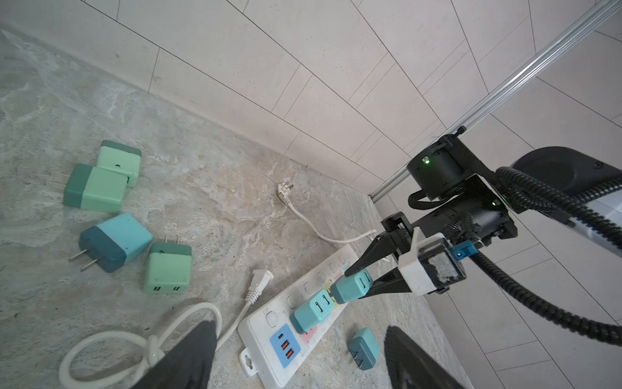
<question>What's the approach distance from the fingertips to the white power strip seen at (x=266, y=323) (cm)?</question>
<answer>Estimated 10.7cm.</answer>
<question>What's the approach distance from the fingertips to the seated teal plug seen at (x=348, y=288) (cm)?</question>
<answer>Estimated 15.3cm.</answer>
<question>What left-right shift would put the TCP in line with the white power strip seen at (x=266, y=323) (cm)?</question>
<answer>For the white power strip seen at (x=266, y=323): 4.2cm to the left.</answer>
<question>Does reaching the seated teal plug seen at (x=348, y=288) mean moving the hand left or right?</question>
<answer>From what I can see, right.</answer>
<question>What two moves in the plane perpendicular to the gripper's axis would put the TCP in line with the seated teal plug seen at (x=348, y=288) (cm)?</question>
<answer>To line the gripper up with the seated teal plug seen at (x=348, y=288) in its own frame, it should move 6.3cm to the right and 14.2cm down.</answer>
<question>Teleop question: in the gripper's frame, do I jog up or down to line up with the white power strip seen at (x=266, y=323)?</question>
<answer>For pointing at the white power strip seen at (x=266, y=323), the required vertical shift in the end effector's frame is down.</answer>
